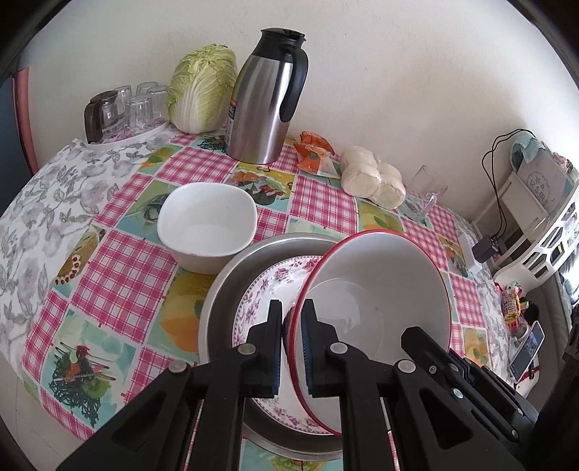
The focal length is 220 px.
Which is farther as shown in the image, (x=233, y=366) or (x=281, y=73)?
(x=281, y=73)

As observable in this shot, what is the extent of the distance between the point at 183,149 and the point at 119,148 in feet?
0.538

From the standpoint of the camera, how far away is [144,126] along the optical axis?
0.381 m

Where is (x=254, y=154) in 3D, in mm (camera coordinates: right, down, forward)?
(-67, -186, 404)

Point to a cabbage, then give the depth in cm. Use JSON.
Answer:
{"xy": [203, 87], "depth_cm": 32.4}

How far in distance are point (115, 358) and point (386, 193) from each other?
519mm

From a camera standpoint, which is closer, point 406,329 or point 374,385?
point 374,385

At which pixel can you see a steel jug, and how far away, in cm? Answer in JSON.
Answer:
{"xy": [262, 101], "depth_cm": 32.6}

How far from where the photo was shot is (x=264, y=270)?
0.213 metres

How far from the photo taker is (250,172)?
0.398m

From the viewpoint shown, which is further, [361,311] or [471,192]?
[471,192]

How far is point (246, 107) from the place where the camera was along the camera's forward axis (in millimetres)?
335

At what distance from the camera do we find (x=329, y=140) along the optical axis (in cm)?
55.9

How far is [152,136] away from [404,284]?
55.3cm

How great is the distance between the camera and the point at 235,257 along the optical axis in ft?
0.677

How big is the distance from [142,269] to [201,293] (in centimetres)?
8.5

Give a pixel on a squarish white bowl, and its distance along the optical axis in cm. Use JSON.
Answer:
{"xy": [207, 225], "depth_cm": 29.4}

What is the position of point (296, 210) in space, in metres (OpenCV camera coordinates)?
(0.013, -0.064, 0.364)

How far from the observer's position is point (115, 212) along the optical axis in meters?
0.261

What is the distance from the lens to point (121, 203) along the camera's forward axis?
273 mm
